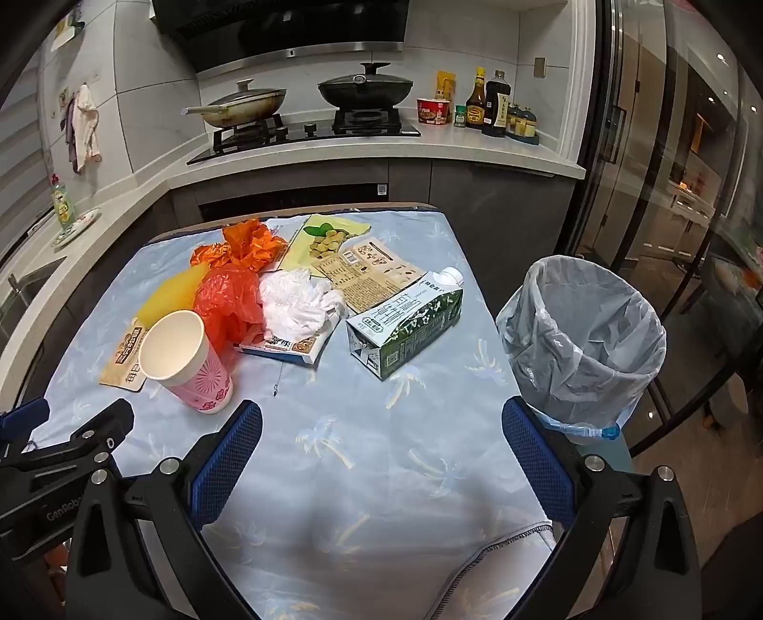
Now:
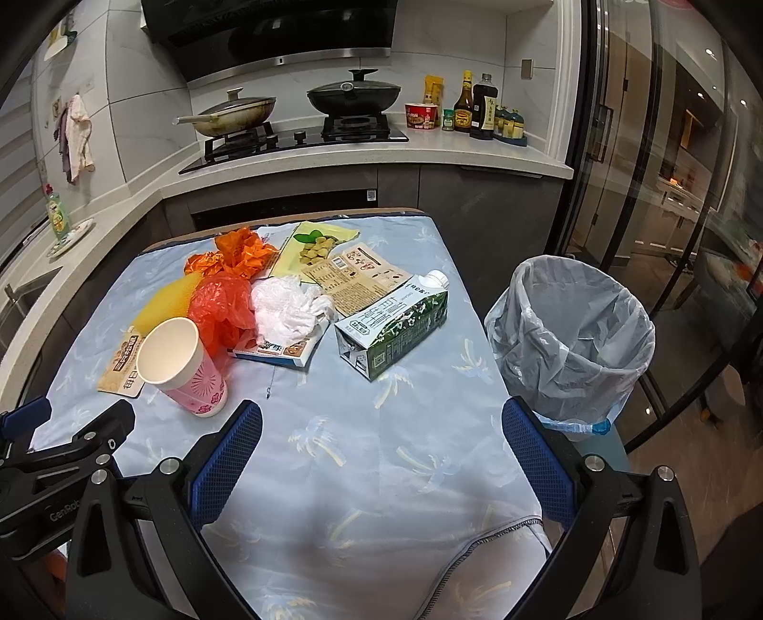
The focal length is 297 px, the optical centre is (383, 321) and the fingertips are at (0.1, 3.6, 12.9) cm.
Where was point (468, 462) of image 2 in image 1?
[479, 466]
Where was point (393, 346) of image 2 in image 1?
[407, 344]
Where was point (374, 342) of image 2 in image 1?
[387, 340]
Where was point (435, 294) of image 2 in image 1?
[450, 291]
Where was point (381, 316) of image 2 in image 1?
[395, 314]
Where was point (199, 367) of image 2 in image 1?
[203, 363]
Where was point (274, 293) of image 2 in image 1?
[283, 287]
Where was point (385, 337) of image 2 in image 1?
[398, 335]
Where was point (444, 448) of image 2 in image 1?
[455, 451]
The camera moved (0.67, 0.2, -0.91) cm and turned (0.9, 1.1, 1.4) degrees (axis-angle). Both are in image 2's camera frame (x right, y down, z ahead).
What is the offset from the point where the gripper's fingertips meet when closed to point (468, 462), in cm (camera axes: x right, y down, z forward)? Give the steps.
Same point in image 1: (479, 466)
Lens distortion: too large to triangulate
Depth: about 21.8 cm
Right of the camera: about 7.0 cm
Down from the camera: about 11.7 cm
From the fingertips = (right, down, depth) - fingertips = (7.0, 11.7, 21.8) - (0.1, 3.6, 12.9) = (6.9, 8.1, 8.9) cm
Is that point where the fingertips would close? no
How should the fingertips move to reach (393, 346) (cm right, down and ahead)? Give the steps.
Same point in image 1: (407, 344)
Lens distortion: small
Without the rotation = (407, 344) rotated by (-0.9, -1.1, -1.4) degrees = (402, 348)
Parallax in x = 402 - 393 = 9 px, too small to triangulate
Depth: about 27.5 cm
Right of the camera = (x - centre x) * depth / focal length = (393 - 383) * 27.5 / 297 = 0.9 cm
Down from the camera = (y - centre y) * depth / focal length = (346 - 321) * 27.5 / 297 = 2.3 cm
From the fingertips = (right, down, depth) - fingertips = (0.9, 2.3, 27.5) - (0.1, 3.6, 12.9) = (0.8, -1.3, 14.6) cm
Is that point where the fingertips would close? no
